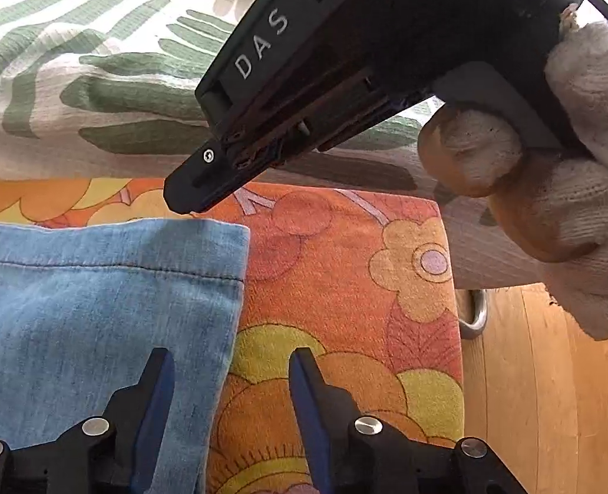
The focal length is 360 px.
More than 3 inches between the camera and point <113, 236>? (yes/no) Yes.
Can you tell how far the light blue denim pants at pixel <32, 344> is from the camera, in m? Approx. 0.115 meters.
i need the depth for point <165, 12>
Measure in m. Approx. 0.374 meters.
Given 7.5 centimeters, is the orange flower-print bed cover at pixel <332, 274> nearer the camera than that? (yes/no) No.
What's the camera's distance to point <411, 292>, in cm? Approx. 16.9 centimeters.
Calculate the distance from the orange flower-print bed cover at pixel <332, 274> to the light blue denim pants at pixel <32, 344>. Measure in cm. Approx. 14.0 centimeters.
